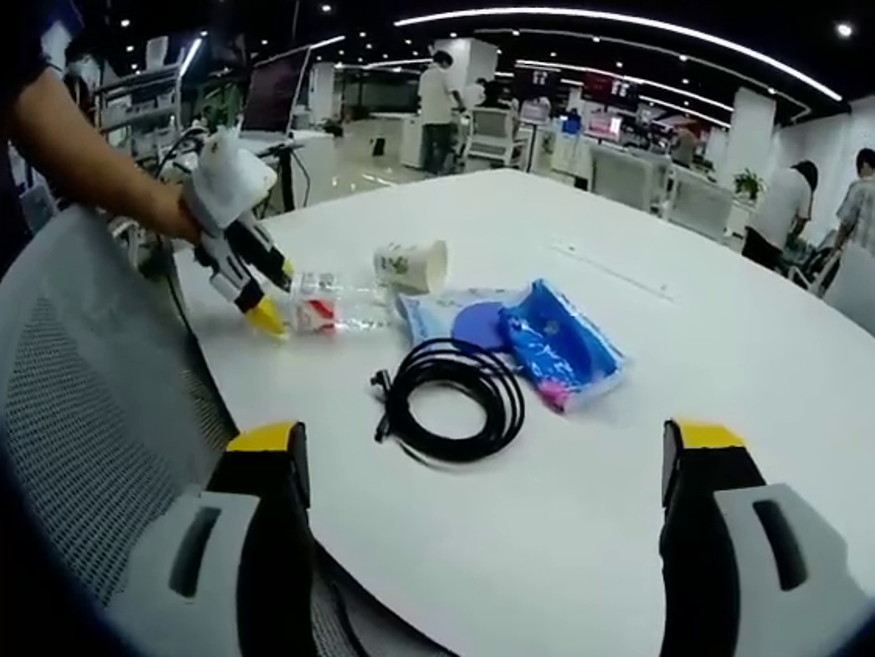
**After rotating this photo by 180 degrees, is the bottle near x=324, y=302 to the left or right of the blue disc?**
right

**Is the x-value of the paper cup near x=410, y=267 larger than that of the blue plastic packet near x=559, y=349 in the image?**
no

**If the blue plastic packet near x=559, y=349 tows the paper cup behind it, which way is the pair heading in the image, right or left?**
right

